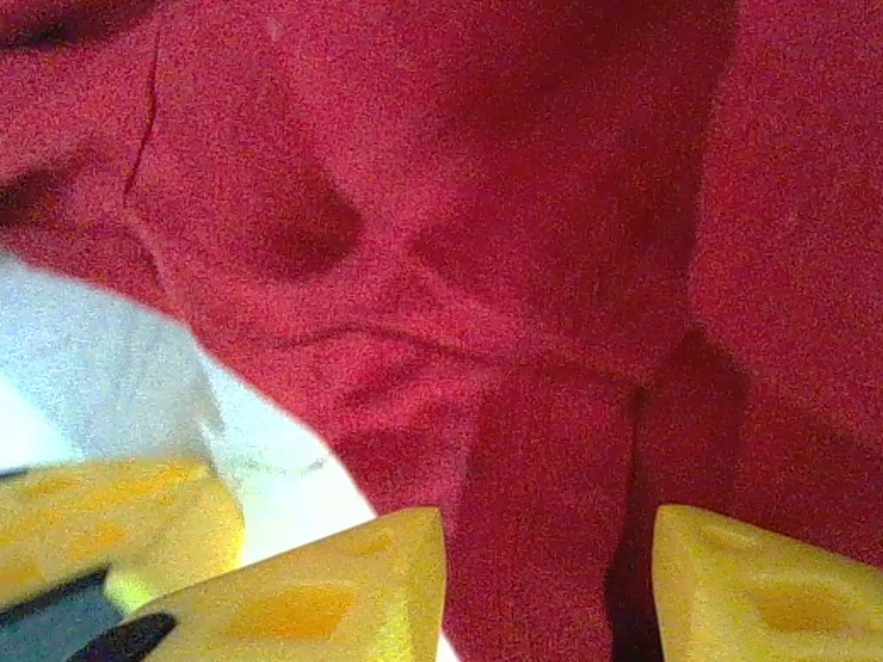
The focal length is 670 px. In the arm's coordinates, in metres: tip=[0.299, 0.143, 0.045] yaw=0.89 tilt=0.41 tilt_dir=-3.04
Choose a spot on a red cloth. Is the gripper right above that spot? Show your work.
Red cloth: at (545, 441)
Going straight down, the gripper lands at: (593, 459)
Offset right in the picture ≈ -0.009 m
Offset up in the picture ≈ 0.003 m
Picture right, in the arm's axes = (cos(yaw), sin(yaw)) = (cos(0.89), sin(0.89)) = (0.629, 0.777)
Picture up, in the arm's axes = (-sin(yaw), cos(yaw)) = (-0.777, 0.629)
Move = offset right × picture right + offset up × picture up = -0.009 × (0.629, 0.777) + 0.003 × (-0.777, 0.629) = (-0.008, -0.005) m
Target = tip + move = (0.299, 0.143) + (-0.008, -0.005) = (0.291, 0.138) m
Distance to move = √((-0.008)² + (-0.005)²) = 0.009 m
Lined up (within 0.02 m)? 0.009 < 0.02, so yes
